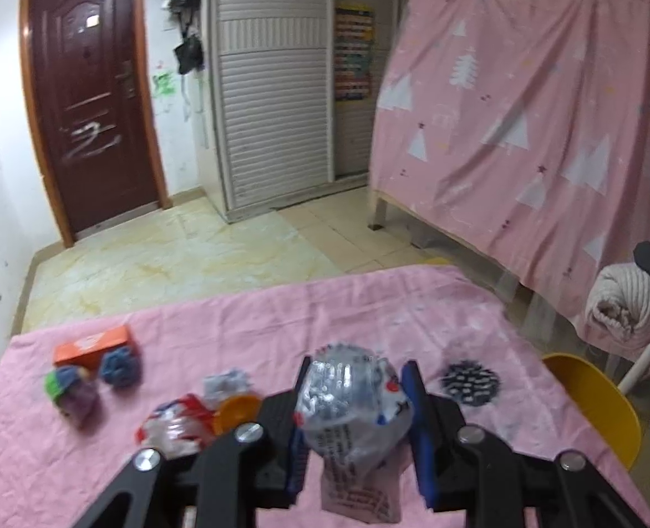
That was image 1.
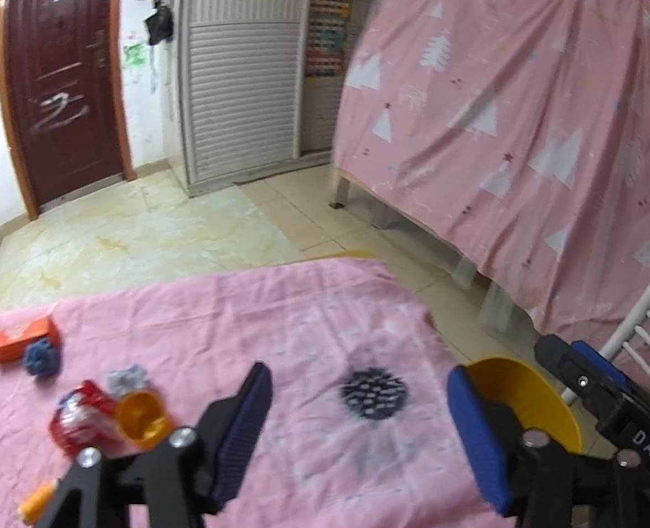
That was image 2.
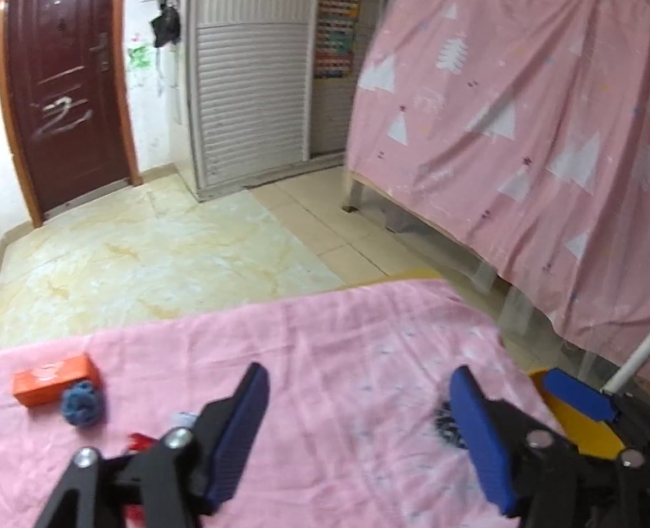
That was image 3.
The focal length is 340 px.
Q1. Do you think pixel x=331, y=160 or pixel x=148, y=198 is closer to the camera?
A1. pixel x=148, y=198

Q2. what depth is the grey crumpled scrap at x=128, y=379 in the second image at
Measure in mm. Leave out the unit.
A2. 219

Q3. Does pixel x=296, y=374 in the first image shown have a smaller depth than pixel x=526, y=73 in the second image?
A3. yes

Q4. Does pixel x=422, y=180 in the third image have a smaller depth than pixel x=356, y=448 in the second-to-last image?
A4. no

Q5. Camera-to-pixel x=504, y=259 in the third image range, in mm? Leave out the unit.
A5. 1160

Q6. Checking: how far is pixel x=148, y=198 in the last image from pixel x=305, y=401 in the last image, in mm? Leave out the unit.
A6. 2199

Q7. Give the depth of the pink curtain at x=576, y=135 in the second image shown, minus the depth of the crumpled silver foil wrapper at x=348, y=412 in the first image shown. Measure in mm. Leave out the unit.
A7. 774

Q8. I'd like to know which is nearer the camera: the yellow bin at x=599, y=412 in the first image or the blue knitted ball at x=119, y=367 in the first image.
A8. blue knitted ball

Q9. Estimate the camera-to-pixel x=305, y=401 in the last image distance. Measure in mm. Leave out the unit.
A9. 242

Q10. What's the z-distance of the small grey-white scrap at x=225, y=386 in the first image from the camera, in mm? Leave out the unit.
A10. 237

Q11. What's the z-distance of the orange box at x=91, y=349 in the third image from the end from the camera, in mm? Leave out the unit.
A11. 260

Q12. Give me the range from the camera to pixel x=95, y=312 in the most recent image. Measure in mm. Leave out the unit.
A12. 1271

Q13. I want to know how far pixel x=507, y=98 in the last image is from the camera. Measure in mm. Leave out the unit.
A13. 1035

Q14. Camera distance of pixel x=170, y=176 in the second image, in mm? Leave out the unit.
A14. 2203

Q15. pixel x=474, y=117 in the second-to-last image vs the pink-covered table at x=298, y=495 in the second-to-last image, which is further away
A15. pixel x=474, y=117 in the second-to-last image

